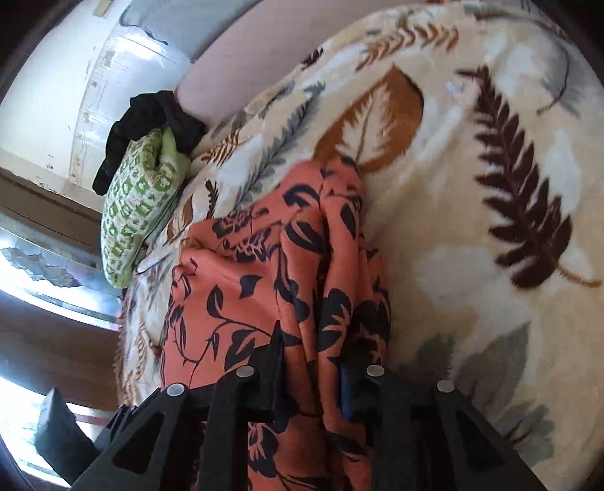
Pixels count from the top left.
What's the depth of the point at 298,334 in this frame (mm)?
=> Around 95 millimetres.
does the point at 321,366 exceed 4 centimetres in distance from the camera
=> yes
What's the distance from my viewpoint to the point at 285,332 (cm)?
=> Close to 9.6 centimetres.
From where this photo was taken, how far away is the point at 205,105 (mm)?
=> 378 millimetres or so.
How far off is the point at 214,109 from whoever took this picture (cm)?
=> About 38.4 centimetres from the camera.
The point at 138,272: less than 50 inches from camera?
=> yes
